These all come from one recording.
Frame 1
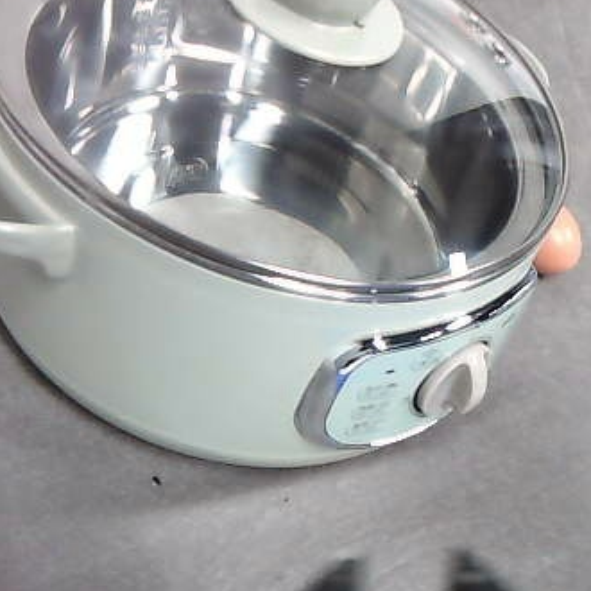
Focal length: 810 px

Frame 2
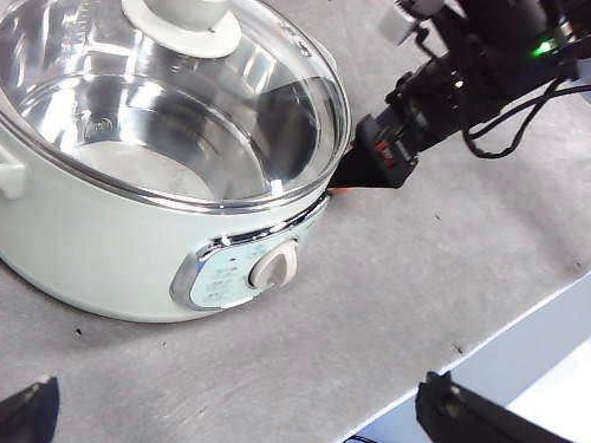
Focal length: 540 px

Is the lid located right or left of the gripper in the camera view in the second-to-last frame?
left

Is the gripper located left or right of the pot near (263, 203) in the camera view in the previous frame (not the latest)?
right

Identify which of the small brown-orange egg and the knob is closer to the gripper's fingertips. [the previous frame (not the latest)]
the knob

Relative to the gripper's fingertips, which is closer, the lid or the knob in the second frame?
the knob

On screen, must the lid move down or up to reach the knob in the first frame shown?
down

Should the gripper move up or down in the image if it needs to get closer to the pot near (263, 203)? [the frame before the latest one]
up

